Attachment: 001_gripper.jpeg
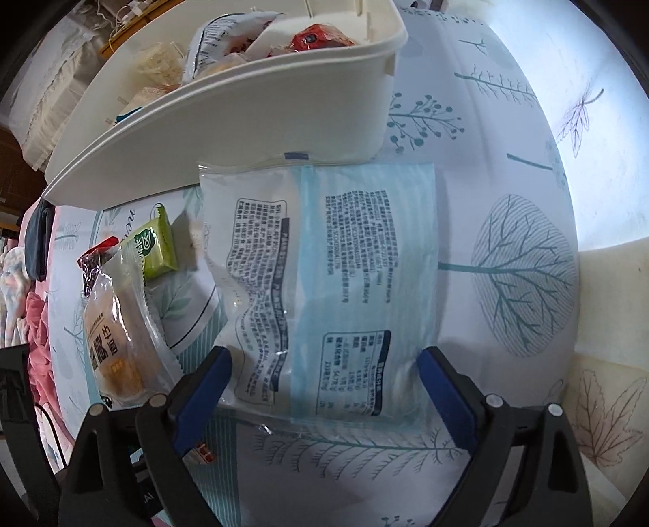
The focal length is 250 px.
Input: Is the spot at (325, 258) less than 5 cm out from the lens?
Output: no
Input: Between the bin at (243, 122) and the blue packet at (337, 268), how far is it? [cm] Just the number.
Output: 7.2
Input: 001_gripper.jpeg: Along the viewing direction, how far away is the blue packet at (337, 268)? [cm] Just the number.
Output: 9.3
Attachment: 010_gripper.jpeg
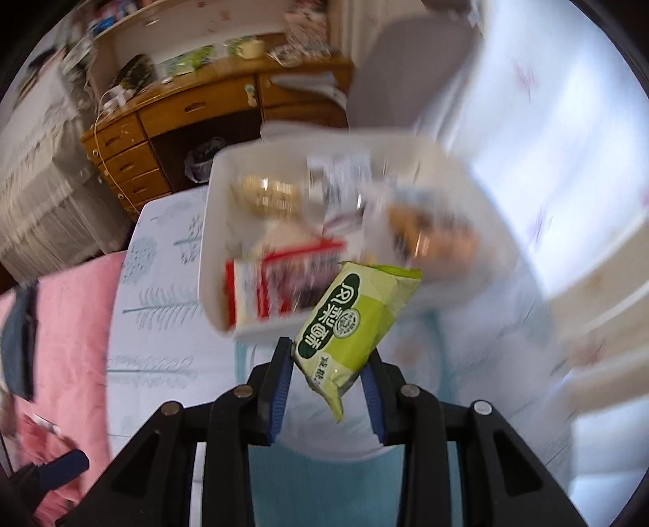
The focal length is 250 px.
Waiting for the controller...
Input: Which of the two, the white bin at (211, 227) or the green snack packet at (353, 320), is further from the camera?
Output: white bin
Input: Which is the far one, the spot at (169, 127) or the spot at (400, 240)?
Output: spot at (169, 127)
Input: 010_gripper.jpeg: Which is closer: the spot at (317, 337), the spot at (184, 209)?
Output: spot at (317, 337)
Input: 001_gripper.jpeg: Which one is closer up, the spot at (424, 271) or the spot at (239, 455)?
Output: spot at (424, 271)
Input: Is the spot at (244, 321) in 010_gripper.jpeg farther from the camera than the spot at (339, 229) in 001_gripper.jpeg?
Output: yes
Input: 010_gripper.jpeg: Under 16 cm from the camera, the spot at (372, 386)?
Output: yes
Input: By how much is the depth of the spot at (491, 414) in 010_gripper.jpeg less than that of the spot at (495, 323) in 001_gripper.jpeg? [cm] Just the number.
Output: 5.3
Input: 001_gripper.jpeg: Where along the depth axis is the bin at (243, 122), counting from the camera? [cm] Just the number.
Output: 8.4
